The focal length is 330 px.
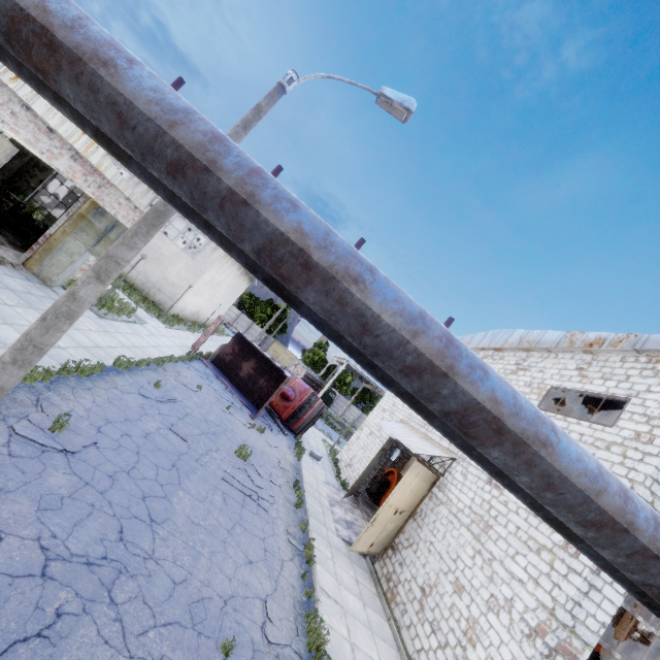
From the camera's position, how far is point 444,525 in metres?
11.6

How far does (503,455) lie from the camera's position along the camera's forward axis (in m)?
2.53

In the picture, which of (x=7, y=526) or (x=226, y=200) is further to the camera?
(x=7, y=526)

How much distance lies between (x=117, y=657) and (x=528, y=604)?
8.51 m

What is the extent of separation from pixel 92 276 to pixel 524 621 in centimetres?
1190

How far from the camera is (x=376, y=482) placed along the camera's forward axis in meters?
21.9

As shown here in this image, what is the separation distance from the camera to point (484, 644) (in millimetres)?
7961

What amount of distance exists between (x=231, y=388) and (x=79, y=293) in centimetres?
1553

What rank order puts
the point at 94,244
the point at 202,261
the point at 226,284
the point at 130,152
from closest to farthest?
the point at 130,152 < the point at 94,244 < the point at 202,261 < the point at 226,284

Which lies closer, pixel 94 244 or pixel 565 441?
pixel 565 441

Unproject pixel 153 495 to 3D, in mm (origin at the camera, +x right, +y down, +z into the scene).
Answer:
(-3957, 3703, 7383)

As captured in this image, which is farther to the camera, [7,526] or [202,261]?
[202,261]

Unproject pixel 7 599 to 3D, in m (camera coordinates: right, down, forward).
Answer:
(-3.88, 3.24, 3.97)

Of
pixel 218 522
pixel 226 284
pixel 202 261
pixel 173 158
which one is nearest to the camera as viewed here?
pixel 173 158

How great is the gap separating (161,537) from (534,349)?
47.6 feet

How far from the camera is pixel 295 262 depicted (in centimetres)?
233

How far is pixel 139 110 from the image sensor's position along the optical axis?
2.22 m

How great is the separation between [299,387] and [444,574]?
14331 mm

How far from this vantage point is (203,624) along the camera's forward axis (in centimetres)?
555

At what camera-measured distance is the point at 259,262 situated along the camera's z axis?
2.51m

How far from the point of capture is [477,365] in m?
2.48

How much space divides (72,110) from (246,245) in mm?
2567

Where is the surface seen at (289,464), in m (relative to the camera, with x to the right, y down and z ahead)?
(-2.02, 6.66, 16.33)
